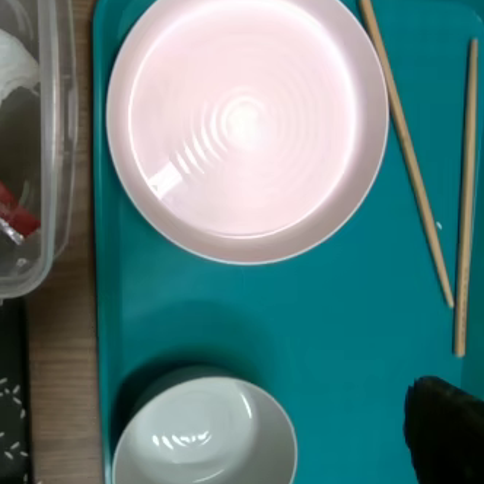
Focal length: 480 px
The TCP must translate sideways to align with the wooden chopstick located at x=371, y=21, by 5in right.
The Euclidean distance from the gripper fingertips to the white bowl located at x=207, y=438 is 11in.
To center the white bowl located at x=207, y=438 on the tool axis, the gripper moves 1in right and 9in down.
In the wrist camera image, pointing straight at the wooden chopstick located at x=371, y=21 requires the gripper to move up.
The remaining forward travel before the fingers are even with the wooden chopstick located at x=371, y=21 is 11in.
